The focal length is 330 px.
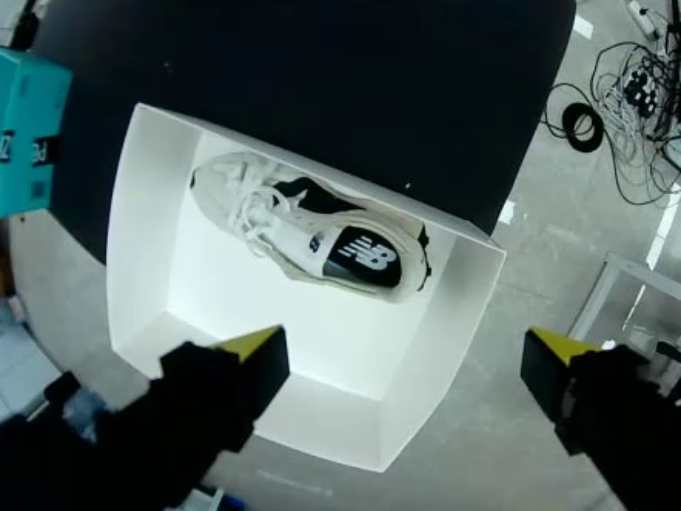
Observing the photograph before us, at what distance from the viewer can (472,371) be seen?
4.266 feet

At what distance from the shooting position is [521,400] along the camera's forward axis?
4.340ft

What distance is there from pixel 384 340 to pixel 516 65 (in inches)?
15.84

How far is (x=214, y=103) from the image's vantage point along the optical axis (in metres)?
0.380

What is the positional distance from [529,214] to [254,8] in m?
1.140

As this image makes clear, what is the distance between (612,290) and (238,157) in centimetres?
151.2

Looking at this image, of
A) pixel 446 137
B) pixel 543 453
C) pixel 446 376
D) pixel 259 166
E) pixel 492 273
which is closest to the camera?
pixel 492 273

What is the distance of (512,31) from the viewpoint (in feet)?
0.963

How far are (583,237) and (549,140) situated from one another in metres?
0.438

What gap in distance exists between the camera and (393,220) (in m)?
0.338

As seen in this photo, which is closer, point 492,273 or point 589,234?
point 492,273

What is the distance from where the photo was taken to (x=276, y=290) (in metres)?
0.426

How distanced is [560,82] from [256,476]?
8.974ft

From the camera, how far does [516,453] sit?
143.9cm

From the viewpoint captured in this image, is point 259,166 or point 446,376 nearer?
point 446,376

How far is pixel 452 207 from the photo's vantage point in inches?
14.59

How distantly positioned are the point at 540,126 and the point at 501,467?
188.5 centimetres

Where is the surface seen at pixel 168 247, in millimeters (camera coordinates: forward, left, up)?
(421, 249, 5)

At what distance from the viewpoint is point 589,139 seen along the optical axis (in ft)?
3.087

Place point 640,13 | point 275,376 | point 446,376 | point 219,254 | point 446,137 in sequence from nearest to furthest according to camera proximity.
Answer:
point 275,376, point 446,376, point 446,137, point 219,254, point 640,13

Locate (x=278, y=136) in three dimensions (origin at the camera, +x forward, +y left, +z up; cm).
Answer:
(37.9, 8.1, 14.5)

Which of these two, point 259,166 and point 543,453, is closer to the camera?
point 259,166

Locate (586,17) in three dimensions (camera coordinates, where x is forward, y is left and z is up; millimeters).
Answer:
(772, -978, 983)
